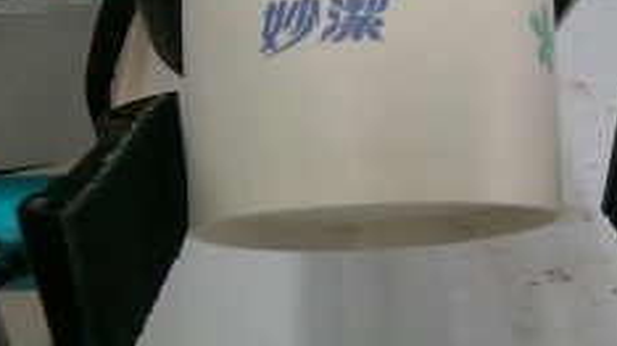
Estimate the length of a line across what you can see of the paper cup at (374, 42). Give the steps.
True size: about 5.9 cm
Edge pixels: (184, 47), (551, 39)
Apparent size = sqrt((551 - 184)^2 + (47 - 39)^2) = 367 px
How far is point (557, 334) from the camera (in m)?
0.196
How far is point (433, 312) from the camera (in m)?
0.201
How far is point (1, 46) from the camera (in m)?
1.256
